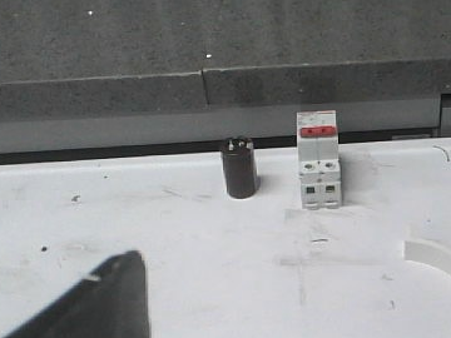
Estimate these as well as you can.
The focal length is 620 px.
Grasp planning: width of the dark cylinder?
2.8 cm
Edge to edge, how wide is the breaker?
3.5 cm
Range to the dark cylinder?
53.8 cm
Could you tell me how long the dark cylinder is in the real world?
5.7 cm
